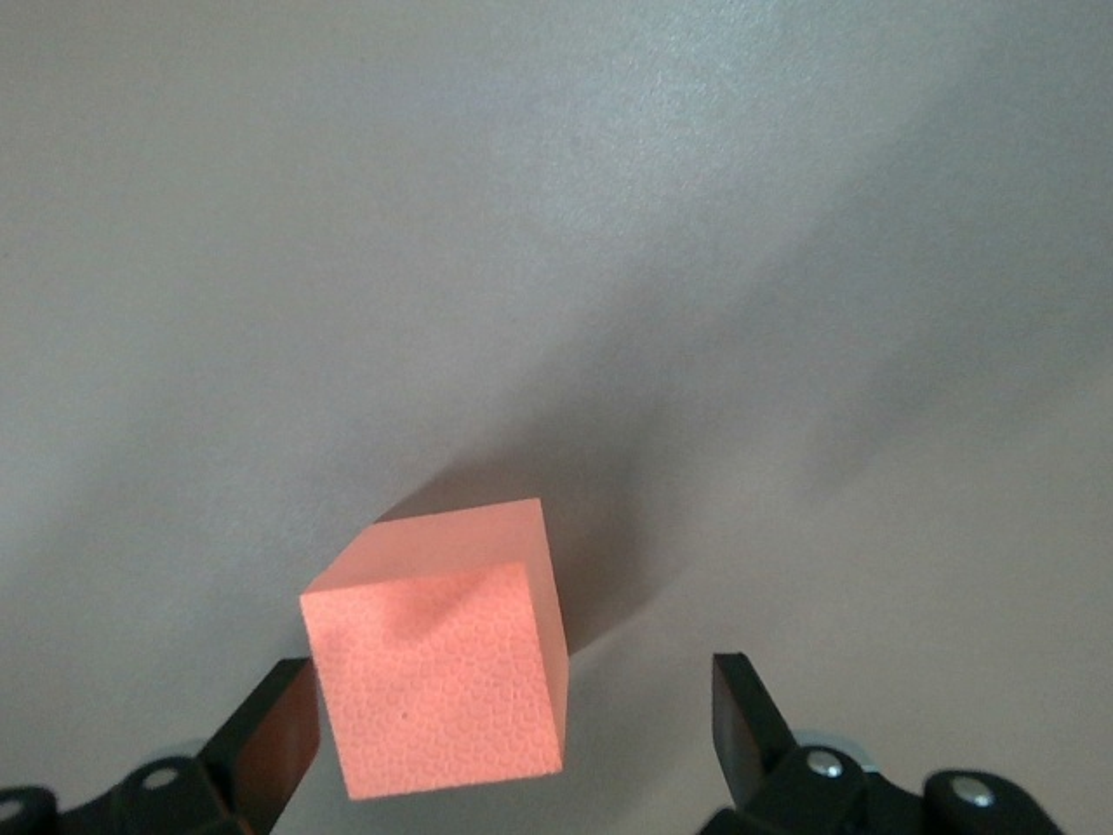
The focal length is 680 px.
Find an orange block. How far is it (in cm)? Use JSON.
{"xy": [435, 627], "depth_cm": 17.0}
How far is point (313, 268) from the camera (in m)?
0.220
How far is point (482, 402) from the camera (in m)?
0.225
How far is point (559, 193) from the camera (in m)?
0.213
